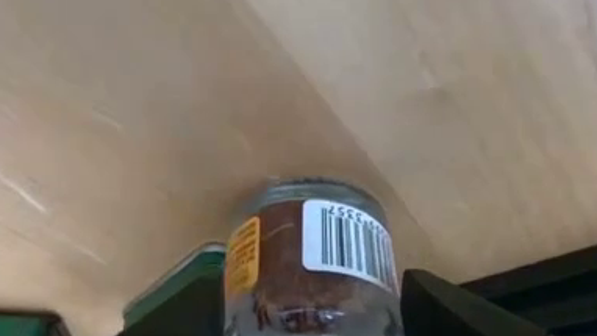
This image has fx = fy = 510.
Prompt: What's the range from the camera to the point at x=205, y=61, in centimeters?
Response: Maybe 9.8 cm.

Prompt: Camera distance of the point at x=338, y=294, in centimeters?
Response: I'd say 9.3 cm.

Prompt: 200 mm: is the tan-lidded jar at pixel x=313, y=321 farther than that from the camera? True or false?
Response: false

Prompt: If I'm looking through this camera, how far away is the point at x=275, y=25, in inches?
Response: That's 3.7 in.

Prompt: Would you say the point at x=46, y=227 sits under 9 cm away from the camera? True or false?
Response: false

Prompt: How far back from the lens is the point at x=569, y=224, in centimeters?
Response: The point at x=569, y=224 sits about 13.6 cm away.

